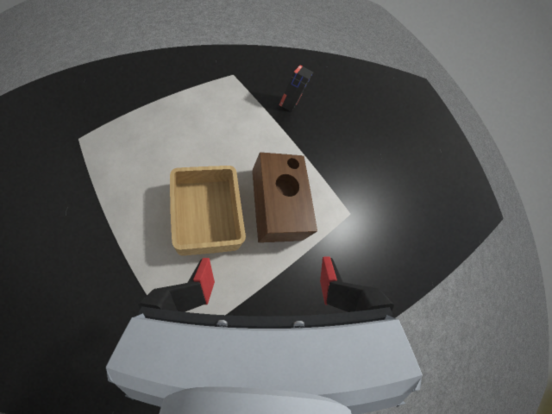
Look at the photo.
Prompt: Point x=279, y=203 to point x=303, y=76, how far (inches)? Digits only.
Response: 7.8

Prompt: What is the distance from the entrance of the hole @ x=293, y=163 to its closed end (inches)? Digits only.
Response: 0.5

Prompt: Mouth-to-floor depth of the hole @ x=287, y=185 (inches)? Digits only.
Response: 0.7

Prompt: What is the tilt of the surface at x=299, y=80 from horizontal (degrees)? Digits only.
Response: 89

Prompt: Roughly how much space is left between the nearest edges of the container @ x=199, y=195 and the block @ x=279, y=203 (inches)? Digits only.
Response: 0.8

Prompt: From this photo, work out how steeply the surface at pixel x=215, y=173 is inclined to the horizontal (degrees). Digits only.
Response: 89

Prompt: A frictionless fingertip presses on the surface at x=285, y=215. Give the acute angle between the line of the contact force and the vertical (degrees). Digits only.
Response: 0

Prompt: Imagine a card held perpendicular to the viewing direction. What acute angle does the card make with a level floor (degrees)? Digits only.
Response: 28

